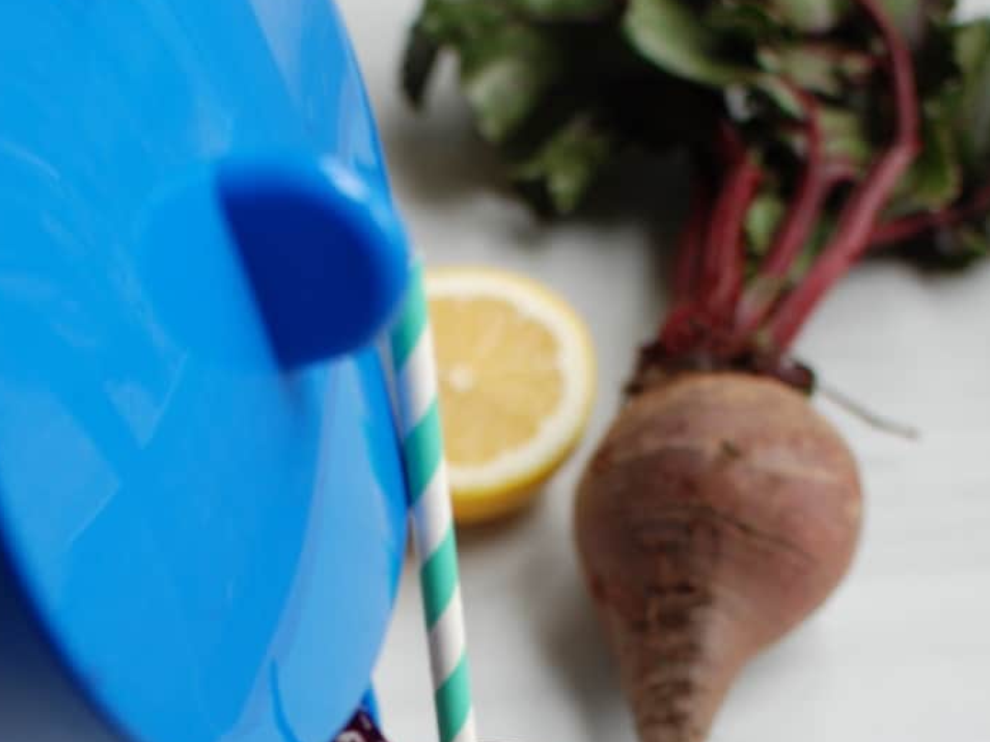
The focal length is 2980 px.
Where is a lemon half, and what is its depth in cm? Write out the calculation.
Pixel: (505, 384)
Endpoints: (502, 268), (511, 511)
Size in pixels = √((511 - 502)² + (511 - 268)²) = 243 px
Physical size ≈ 6.0 cm
Distance from the camera = focal length × physical size / size in pixels = 2980 × 6.0 / 243 = 73.6 cm
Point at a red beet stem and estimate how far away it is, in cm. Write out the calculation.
Pixel: (866, 193)
Endpoints: (783, 350), (903, 39)
Size in pixels = √((903 - 783)² + (350 - 39)²) = 333 px
Physical size ≈ 8.7 cm
Distance from the camera = focal length × physical size / size in pixels = 2980 × 8.7 / 333 = 77.9 cm
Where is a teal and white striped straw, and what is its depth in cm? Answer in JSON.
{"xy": [445, 637], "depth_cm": 49.8}
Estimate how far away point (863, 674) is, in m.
0.712
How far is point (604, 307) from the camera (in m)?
0.798
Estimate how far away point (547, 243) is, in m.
0.815
